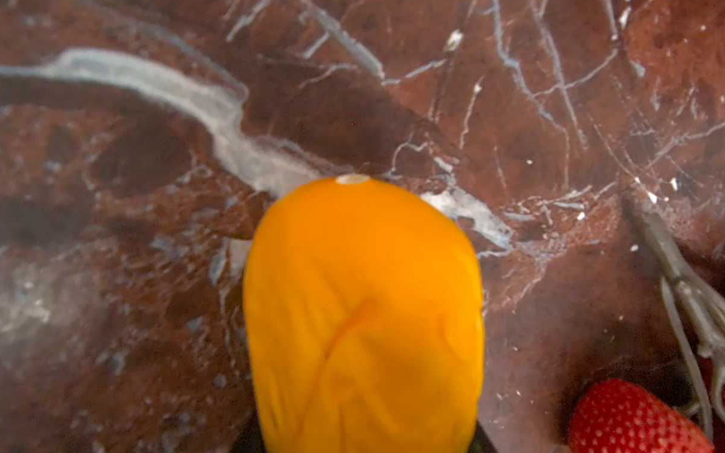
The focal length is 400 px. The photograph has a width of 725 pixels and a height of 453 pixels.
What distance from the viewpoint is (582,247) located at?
0.131 m

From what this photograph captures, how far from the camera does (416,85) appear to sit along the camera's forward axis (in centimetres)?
9.6

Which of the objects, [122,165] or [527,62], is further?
[527,62]

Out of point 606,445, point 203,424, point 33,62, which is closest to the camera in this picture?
point 33,62

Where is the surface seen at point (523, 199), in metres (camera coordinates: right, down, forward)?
(0.047, -0.008, 0.117)

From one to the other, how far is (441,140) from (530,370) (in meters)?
0.080

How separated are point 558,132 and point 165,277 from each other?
0.109 meters

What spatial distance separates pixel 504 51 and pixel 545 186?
40mm

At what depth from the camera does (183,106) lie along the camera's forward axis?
7.9 centimetres

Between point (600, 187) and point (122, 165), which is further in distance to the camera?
point (600, 187)

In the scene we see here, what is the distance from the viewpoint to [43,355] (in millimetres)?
81

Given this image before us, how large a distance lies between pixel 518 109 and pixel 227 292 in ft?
0.285

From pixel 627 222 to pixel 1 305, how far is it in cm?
16.8

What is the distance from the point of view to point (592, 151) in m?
0.123

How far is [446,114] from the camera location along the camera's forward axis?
10.1 cm

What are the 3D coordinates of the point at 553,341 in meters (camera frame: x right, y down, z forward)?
(0.063, 0.035, 0.137)

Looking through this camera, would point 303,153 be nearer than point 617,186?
Yes

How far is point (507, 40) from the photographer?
102 mm

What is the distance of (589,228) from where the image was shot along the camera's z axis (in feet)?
0.428

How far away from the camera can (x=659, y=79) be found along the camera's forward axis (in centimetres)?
12.6

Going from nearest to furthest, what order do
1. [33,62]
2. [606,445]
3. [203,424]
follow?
[33,62]
[203,424]
[606,445]

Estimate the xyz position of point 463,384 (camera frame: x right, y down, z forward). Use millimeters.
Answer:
(18, 26, 74)

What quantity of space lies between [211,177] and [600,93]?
112 mm
